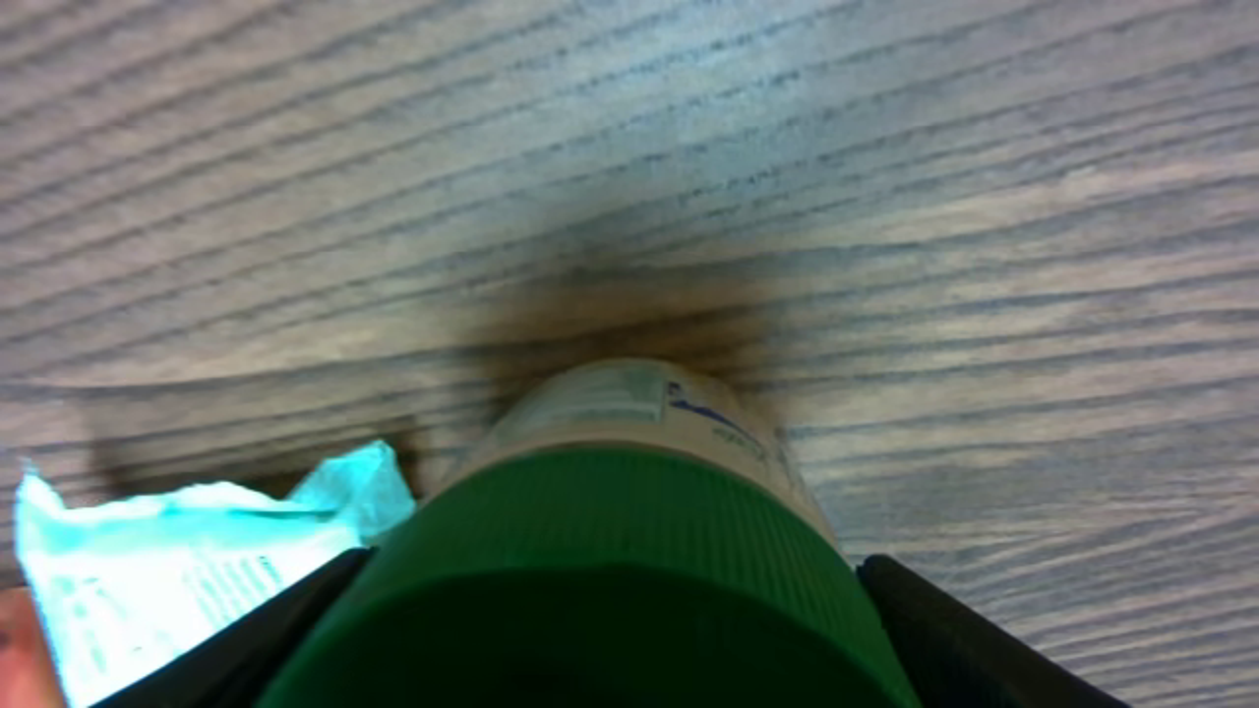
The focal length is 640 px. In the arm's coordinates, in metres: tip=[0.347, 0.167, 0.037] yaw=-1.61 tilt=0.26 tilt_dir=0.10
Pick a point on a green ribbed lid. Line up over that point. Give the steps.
Green ribbed lid: at (604, 579)
Going straight down, the gripper lands at: (631, 483)
Error right in the image ≈ 0.000 m
Error up in the image ≈ 0.021 m (as if seen from straight overhead; perspective puts the point's pixel below the landing spot)
Image right, in the arm's axes = (cos(yaw), sin(yaw)) = (cos(-1.61), sin(-1.61)) = (-0.039, -0.999)
Image up, in the arm's axes = (-sin(yaw), cos(yaw)) = (0.999, -0.039)
Move = error right × image right + error up × image up = 0.000 × (-0.039, -0.999) + 0.021 × (0.999, -0.039) = (0.021, -0.001) m
New position = tip + move = (0.347, 0.167) + (0.021, -0.001) = (0.368, 0.166) m
Distance to move = √(0.021² + (-0.001)²) = 0.021 m
Lined up already (within 0.02 m)? 0.021 ≥ 0.02, so no
